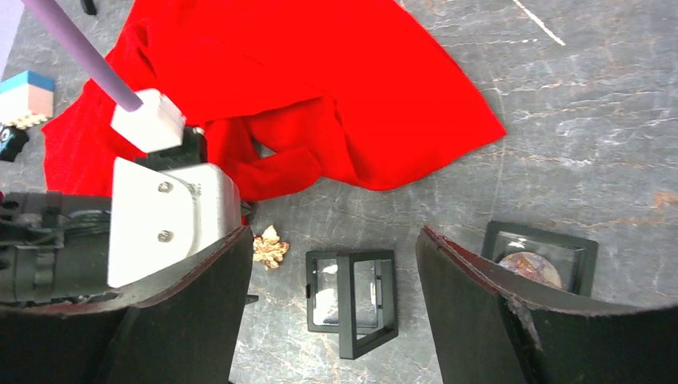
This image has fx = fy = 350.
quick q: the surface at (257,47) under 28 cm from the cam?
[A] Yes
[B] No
[B] No
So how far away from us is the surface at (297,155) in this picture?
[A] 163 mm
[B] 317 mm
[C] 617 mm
[B] 317 mm
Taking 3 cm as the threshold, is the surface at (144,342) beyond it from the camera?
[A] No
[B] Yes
[B] Yes
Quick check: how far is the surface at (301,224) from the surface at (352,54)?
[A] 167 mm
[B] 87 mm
[A] 167 mm
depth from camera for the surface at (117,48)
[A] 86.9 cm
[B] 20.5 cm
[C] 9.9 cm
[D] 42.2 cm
[D] 42.2 cm
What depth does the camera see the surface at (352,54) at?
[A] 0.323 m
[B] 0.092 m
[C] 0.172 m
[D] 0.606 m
[A] 0.323 m
